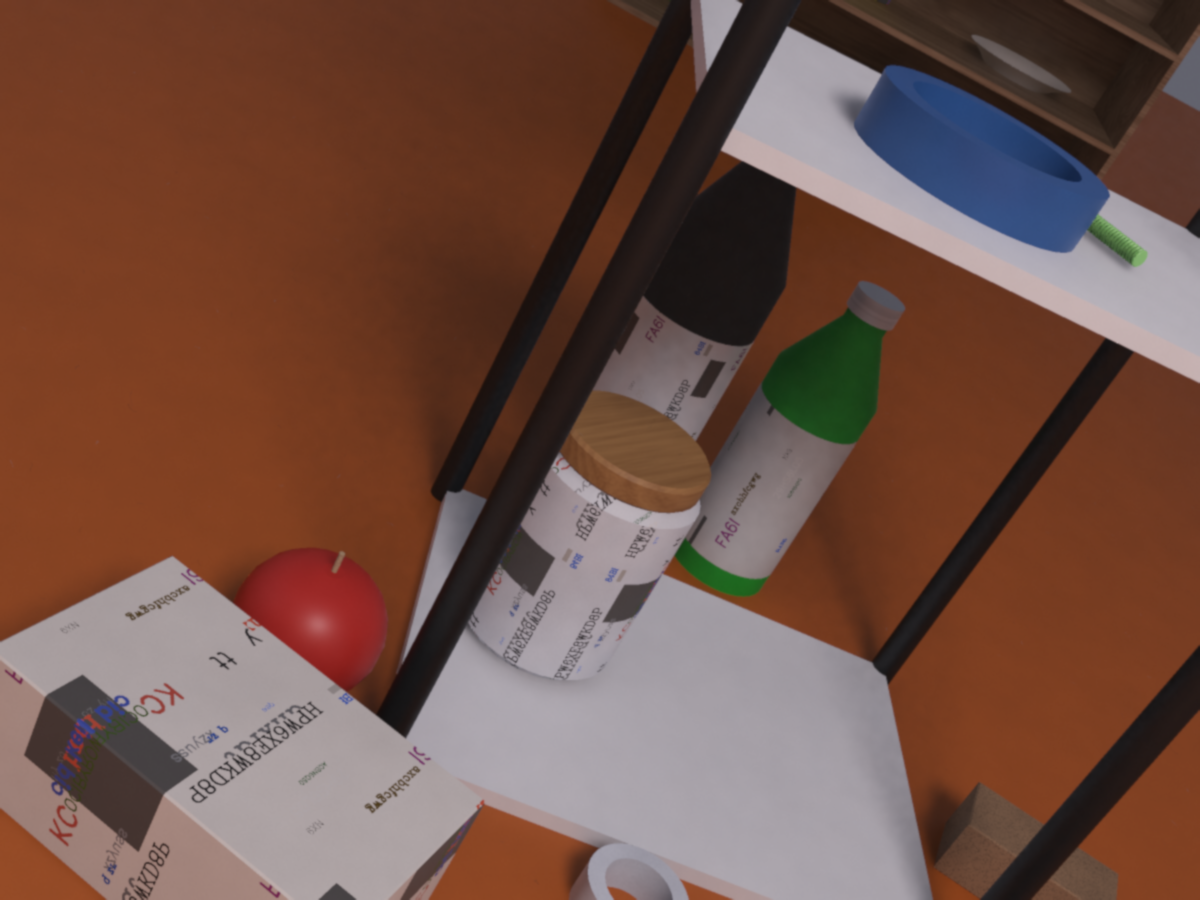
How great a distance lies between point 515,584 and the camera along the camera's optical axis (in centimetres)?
68.7

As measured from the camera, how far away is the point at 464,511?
0.802m

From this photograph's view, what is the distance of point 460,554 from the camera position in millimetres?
569

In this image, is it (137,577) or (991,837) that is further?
(991,837)

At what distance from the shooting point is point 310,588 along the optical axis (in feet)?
1.983

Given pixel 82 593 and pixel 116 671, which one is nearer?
pixel 116 671

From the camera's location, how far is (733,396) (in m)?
1.122

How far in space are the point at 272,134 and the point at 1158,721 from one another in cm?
81.5

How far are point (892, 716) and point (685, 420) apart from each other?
0.209m

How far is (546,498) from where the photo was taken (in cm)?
66.9

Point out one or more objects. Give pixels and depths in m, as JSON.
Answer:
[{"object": "jar", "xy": [593, 540], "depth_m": 0.664}, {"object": "bottle", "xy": [789, 446], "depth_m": 0.824}]

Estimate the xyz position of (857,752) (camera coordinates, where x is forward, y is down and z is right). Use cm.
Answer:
(78.3, 16.5, 14.0)

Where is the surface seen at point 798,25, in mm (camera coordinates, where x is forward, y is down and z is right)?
(2306, -681, 318)

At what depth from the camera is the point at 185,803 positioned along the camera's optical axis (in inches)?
19.02

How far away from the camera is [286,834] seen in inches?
19.36

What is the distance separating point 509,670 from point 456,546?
0.093 metres

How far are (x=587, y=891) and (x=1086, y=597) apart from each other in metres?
0.644
